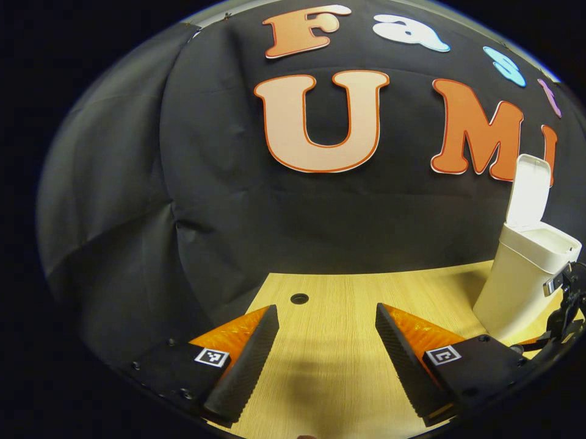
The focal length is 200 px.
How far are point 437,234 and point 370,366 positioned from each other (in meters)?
0.417

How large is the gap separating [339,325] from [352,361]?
0.122 metres

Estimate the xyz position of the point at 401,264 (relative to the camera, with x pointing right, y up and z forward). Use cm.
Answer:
(31.8, -15.3, 50.2)

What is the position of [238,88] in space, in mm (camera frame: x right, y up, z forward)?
(-162, 385, 388)

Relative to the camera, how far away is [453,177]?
0.352 meters

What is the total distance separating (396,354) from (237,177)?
50.9 centimetres

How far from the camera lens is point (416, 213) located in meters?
0.415

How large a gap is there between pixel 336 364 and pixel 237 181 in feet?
1.778

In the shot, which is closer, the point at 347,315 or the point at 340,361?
the point at 340,361

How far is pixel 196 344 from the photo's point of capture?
7.4 centimetres

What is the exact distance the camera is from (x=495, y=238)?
0.355 meters

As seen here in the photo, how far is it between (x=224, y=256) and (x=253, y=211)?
182 millimetres

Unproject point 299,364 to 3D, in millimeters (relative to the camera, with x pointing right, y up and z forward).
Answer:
(-5, -342, 301)

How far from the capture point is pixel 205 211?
511mm

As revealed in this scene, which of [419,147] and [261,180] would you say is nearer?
[419,147]

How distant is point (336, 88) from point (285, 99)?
119 millimetres

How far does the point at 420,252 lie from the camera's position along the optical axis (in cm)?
46.4

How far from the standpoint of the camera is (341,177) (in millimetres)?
435

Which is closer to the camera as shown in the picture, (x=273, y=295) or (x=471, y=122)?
(x=471, y=122)

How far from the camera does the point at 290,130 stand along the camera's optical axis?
415 mm

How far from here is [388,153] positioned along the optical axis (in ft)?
1.248
